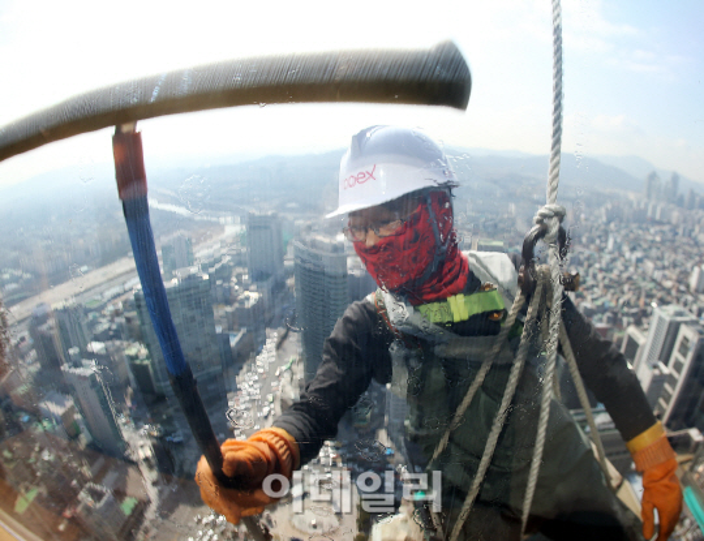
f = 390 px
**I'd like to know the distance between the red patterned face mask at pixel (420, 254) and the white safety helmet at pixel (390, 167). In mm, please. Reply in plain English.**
Roughly 181 millimetres.

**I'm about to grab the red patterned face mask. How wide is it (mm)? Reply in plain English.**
About 210 millimetres, judging by the image.

